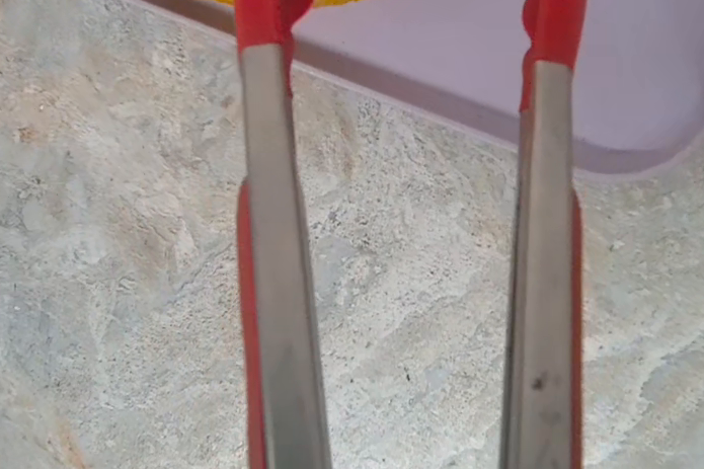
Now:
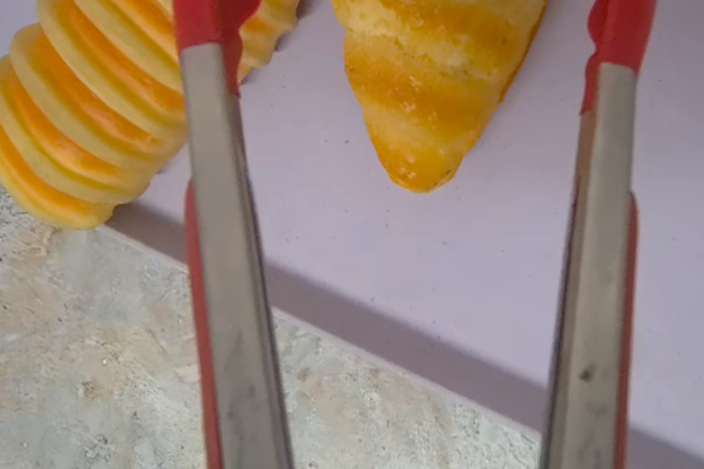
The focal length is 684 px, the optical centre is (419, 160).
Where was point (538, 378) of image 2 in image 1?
[429, 82]
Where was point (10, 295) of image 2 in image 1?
out of view
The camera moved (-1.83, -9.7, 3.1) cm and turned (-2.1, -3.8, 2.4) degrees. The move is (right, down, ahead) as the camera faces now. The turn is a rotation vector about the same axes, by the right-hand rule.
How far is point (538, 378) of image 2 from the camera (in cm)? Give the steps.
Same point in image 1: (429, 82)
Lens distortion: small, but non-square pixels can throw off triangulation
Depth by eye ≈ 20.9 cm
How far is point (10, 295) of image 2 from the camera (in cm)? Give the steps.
Same point in image 1: out of view, so can't triangulate
Depth by eye ≈ 27.7 cm
